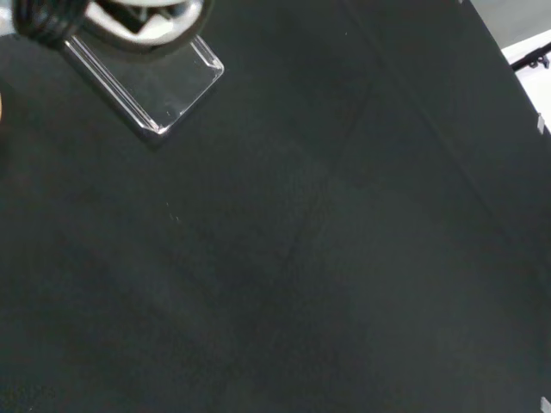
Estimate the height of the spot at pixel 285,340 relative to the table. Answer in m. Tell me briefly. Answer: It's 0.000 meters up.
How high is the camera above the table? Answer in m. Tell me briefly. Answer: It's 0.307 meters up.
